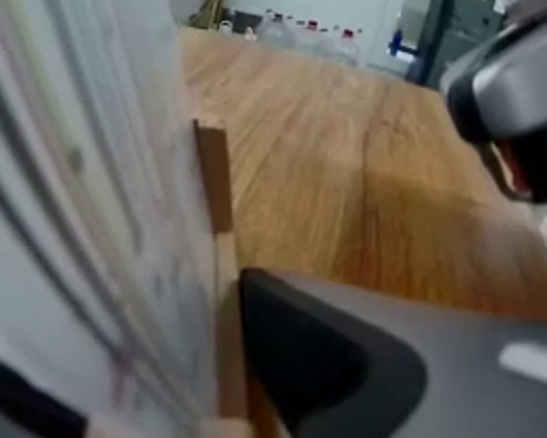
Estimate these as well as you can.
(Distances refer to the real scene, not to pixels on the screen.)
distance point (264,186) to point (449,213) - 128 millimeters
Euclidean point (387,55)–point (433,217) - 2354 millimeters
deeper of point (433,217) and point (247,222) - point (433,217)
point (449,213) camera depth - 217 millimeters
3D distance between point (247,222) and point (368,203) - 81 millimeters
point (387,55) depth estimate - 2131 millimeters
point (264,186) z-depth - 189 millimeters
